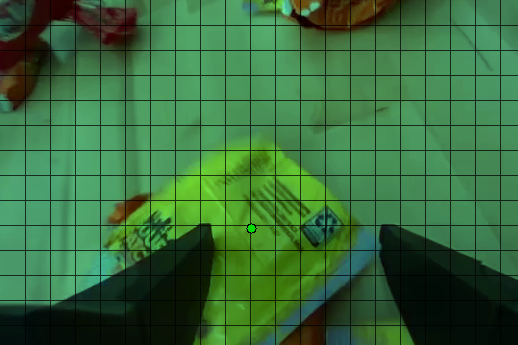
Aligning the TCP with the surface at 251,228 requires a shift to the left.
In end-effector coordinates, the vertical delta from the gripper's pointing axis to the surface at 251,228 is 0.2in up.
